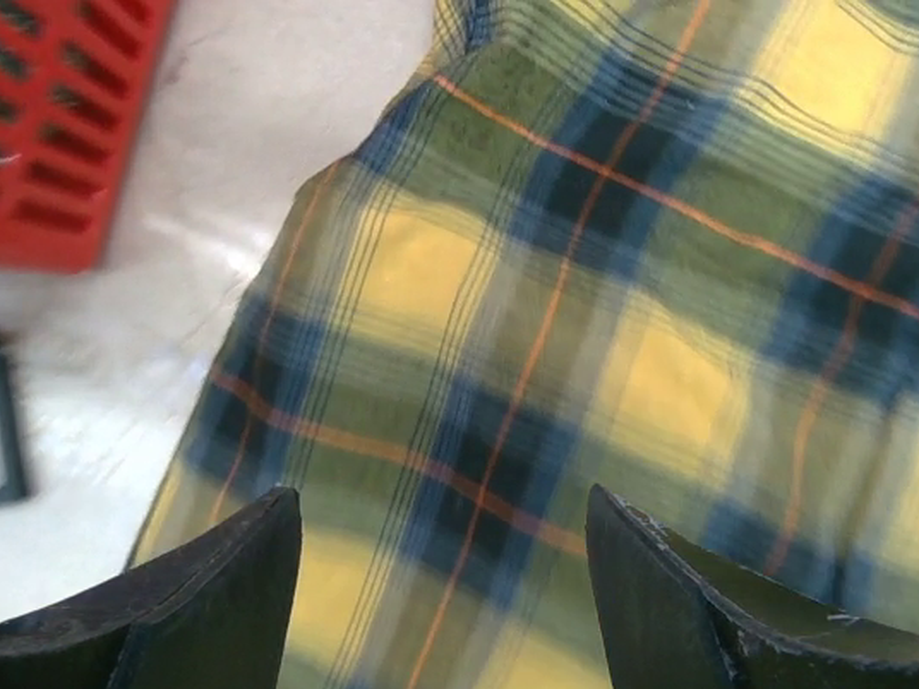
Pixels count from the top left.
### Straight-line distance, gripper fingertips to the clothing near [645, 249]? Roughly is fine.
0.14 meters

